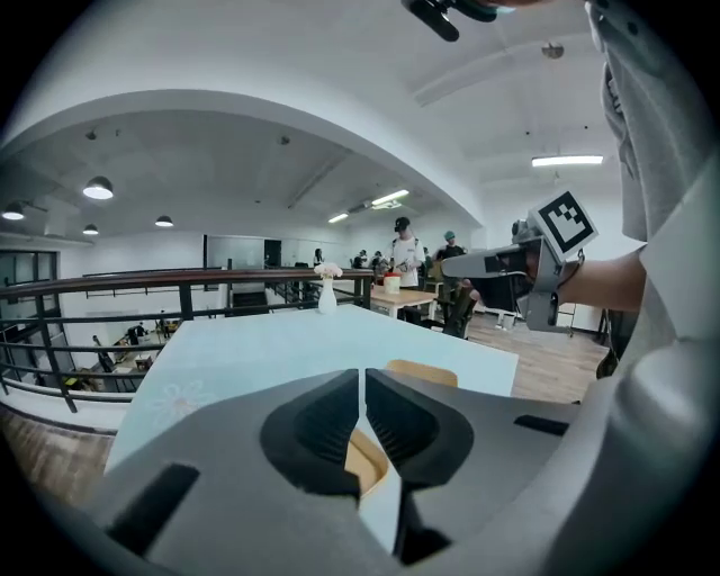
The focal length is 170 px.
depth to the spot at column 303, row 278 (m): 1.078
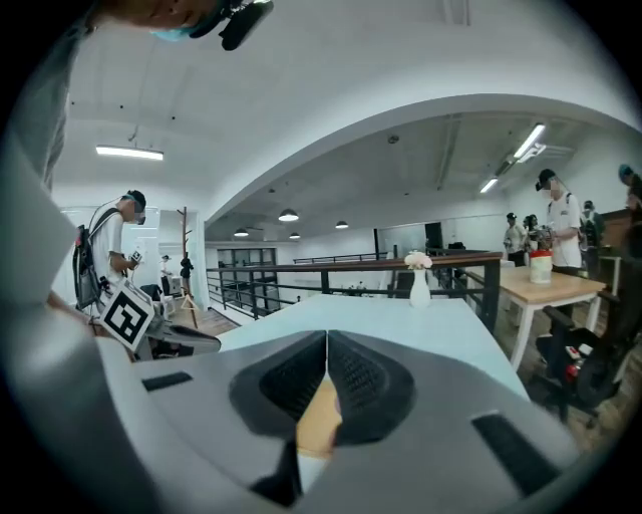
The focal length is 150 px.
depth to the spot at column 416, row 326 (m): 0.521
